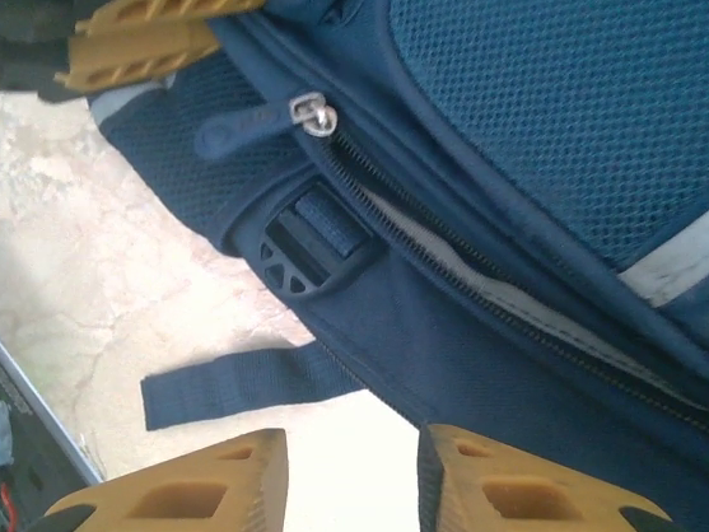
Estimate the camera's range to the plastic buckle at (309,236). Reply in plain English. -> The distance between the camera and the plastic buckle at (309,236) comes out to 14.0 cm.
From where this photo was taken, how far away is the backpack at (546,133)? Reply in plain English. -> From the viewpoint of this photo, the backpack at (546,133) is 9.5 cm away.
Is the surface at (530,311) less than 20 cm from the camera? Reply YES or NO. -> YES
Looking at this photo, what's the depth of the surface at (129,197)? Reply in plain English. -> The surface at (129,197) lies at roughly 26.4 cm from the camera.
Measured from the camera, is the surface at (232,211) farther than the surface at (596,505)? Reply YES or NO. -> YES
